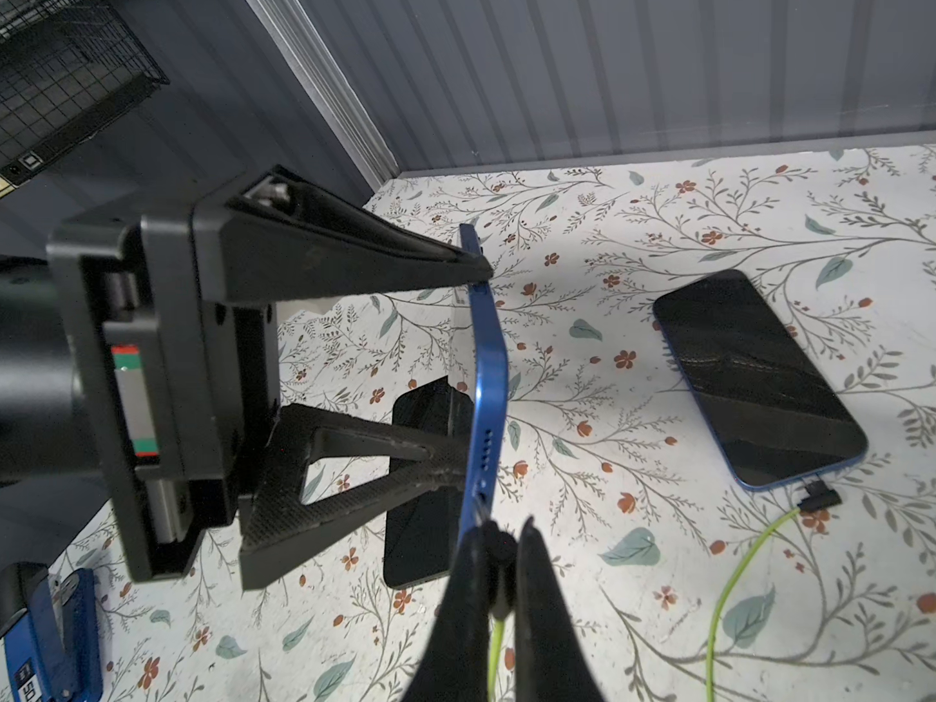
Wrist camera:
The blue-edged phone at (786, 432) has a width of 0.07 m.
